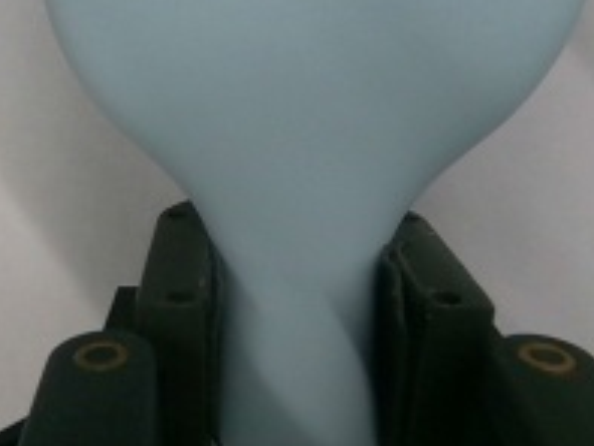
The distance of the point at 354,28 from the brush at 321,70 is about 6 mm.
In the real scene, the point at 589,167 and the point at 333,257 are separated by 79 mm, point to point.
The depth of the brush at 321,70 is 83 mm.
